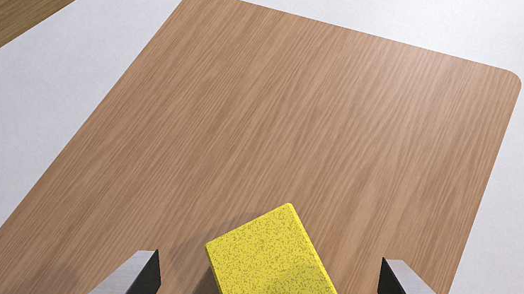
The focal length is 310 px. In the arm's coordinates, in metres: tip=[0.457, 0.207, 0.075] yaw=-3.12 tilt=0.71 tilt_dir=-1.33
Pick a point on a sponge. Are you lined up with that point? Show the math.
Sponge: pixel (276, 280)
Spot straight below the gripper: (280, 275)
Gap right in the picture ~ -0.003 m
Gap up in the picture ~ -0.002 m
Picture right, in the arm's axes = (cos(yaw), sin(yaw)) = (cos(-3.12), sin(-3.12)) = (-1.000, -0.022)
Picture up, in the arm's axes = (-sin(yaw), cos(yaw)) = (0.022, -1.000)
Move = gap right * picture right + gap up * picture up = -0.003 * (-1.000, -0.022) + (-0.002) * (0.022, -1.000) = (0.003, 0.002) m
New position = tip + move = (0.457, 0.207) + (0.003, 0.002) = (0.460, 0.209) m
Length of the move = sqrt(0.003**2 + 0.002**2) = 0.004 m
Lined up (within 0.02 m)? 0.004 < 0.02, so yes
